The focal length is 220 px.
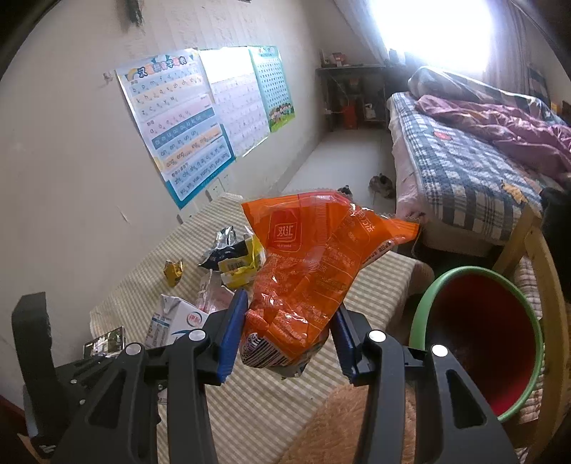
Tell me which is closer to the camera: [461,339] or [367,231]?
[367,231]

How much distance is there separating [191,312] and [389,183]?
1.227 m

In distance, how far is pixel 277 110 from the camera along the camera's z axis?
123.6 cm

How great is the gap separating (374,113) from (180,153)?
2.103 metres

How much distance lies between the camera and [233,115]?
90.9cm

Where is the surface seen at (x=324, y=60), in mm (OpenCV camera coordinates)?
(433, -2011, 1806)

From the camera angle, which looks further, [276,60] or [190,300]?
[276,60]

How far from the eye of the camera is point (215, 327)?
8.6 cm

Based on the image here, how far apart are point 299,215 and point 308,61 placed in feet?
7.180

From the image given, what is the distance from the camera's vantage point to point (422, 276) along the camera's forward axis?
351 millimetres

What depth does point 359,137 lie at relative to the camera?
6.208 ft

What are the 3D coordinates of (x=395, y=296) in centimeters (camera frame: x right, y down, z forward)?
(16.1, 8.3, 28.8)

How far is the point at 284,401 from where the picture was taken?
0.219 metres

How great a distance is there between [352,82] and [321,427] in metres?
2.654

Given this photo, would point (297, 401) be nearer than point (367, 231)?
No

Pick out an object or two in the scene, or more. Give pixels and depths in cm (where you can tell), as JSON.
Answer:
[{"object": "crinkled orange plastic snack bag", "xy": [307, 275], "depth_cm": 11.1}, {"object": "red bin", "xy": [489, 343]}]

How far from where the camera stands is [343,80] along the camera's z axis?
1.870m

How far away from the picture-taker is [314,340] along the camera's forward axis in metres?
0.093
